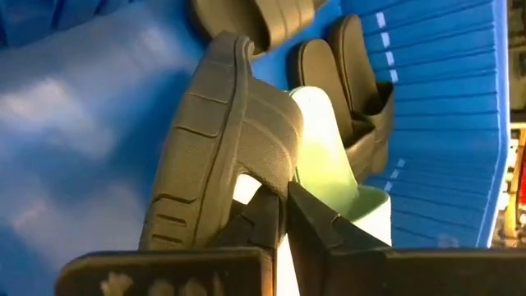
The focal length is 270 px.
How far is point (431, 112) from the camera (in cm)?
45.3
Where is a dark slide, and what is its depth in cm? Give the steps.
Position in the image: (370, 98)
Edge pixels: (342, 20), (387, 142)
Size in the image = √((387 − 342)² + (142 − 20)²) = 130 px
Physical size ≈ 21.4 cm
Depth = focal length × physical size ÷ size in the image = 270 × 21.4 ÷ 130 = 44.4 cm
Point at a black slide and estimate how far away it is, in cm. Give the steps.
Position in the image: (236, 131)
Edge pixels: (169, 136), (293, 172)
Size in the image = √((293 − 169)² + (172 − 136)²) = 129 px
Physical size ≈ 4.7 cm
Depth = focal length × physical size ÷ size in the image = 270 × 4.7 ÷ 129 = 9.8 cm
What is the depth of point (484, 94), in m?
0.393
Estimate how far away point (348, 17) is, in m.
0.402
